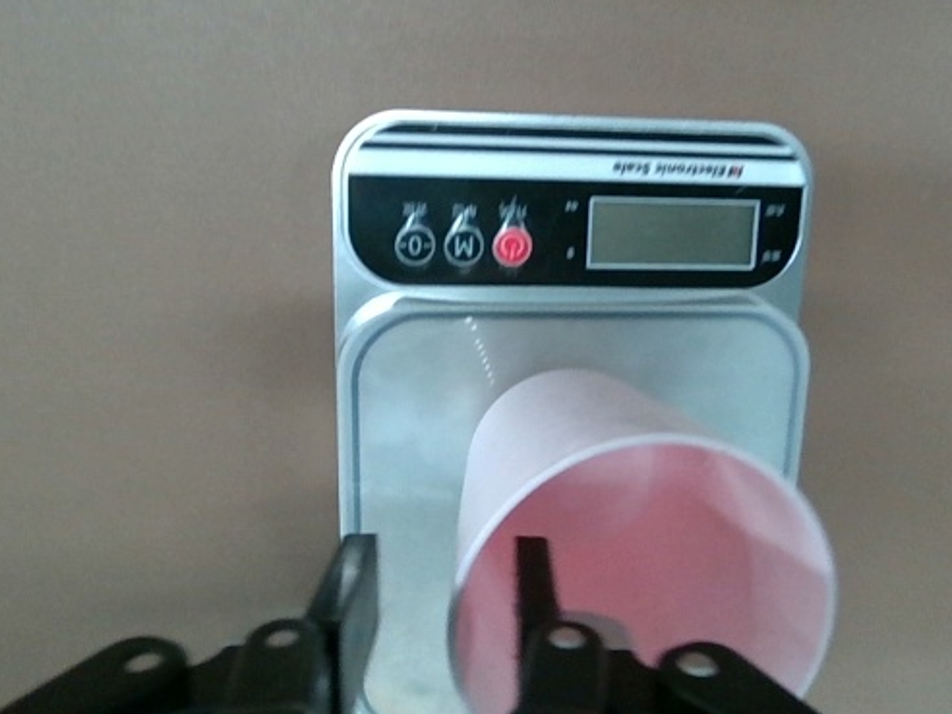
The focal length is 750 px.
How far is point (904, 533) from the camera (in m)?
0.288
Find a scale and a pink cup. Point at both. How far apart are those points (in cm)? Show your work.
Scale: pixel (513, 246), depth ≈ 22.9 cm
Pink cup: pixel (682, 540), depth ≈ 21.8 cm
Difference across the image ≈ 9.9 cm
Depth difference = 22.9 - 21.8 = 1.1 cm
Straight-line distance = sqrt(difference across the image^2 + depth difference^2) = sqrt(9.9^2 + 1.1^2) = 10.0 cm
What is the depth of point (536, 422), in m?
0.182
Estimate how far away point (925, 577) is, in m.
0.293
